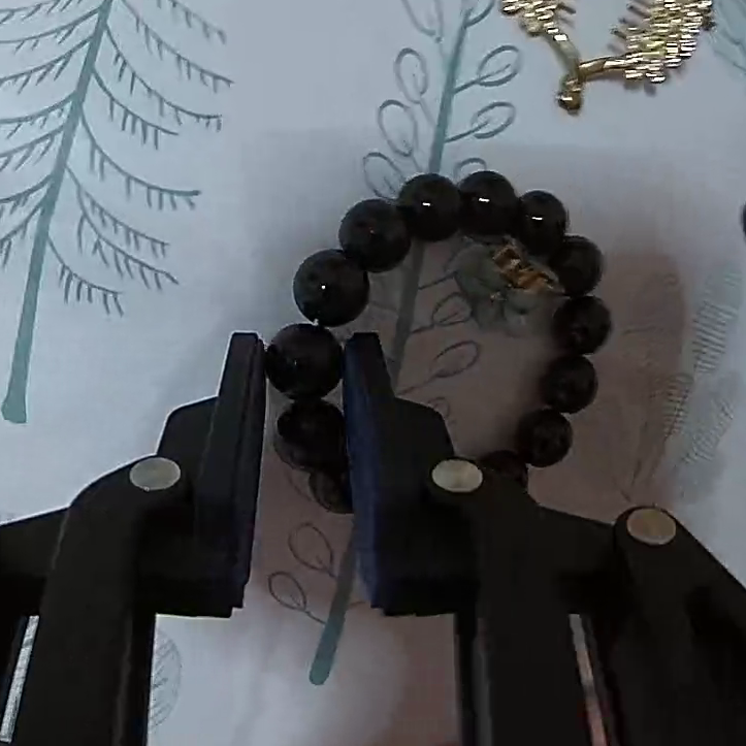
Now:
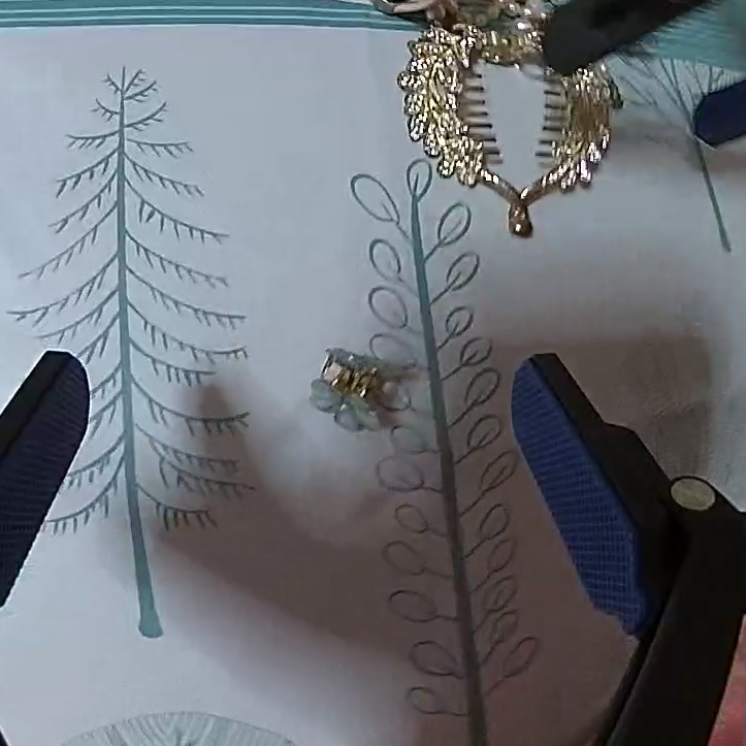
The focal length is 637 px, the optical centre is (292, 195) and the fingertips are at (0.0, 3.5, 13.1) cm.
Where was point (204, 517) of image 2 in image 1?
[112, 300]
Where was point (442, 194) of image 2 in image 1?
[497, 29]
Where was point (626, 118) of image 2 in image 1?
[712, 43]
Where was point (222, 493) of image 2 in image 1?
[140, 277]
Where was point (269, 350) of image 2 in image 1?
[247, 128]
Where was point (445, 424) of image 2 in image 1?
[415, 284]
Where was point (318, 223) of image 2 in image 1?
[349, 9]
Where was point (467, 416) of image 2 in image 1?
[442, 285]
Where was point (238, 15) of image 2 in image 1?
out of view
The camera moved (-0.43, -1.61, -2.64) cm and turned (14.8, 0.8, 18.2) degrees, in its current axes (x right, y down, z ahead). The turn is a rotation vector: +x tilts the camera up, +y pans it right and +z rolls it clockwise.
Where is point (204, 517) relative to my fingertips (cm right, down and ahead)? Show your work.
Same point in image 1: (112, 300)
Lens distortion: too large to triangulate
Depth by eye: about 14.8 cm
Right of the camera: about -2.3 cm
Down from the camera: about 8.3 cm
Offset = (right, down, depth) - fingertips = (-2.3, 8.3, 14.8) - (0.0, 3.5, 13.1) = (-2.3, 4.8, 1.7) cm
Between the fingers? no
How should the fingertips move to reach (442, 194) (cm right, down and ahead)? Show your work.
Same point in image 1: (497, 29)
Lens distortion: too large to triangulate
Depth by eye: about 19.2 cm
Right of the camera = (x - centre x) * depth / focal length = (442 - 292) * 19.2 / 637 = 4.5 cm
Down from the camera = (y - centre y) * depth / focal length = (194 - 195) * 19.2 / 637 = 0.0 cm
Offset = (right, down, depth) - fingertips = (4.5, 0.0, 19.2) - (0.0, 3.5, 13.1) = (4.5, -3.5, 6.1) cm
Between the fingers? no
